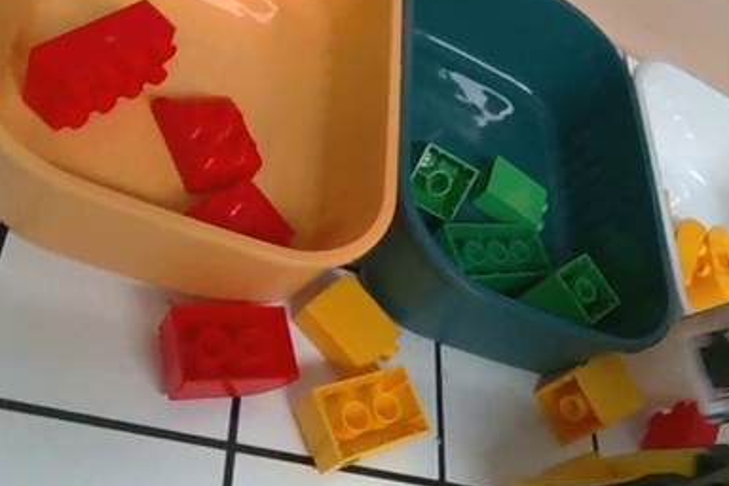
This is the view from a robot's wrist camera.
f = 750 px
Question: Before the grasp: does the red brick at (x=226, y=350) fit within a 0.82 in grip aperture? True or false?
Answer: false

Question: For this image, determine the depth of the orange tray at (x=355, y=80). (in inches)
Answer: approx. 15 in

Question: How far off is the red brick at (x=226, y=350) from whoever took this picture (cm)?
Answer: approx. 29 cm

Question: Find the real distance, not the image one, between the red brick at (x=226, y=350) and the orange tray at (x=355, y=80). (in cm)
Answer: approx. 16 cm

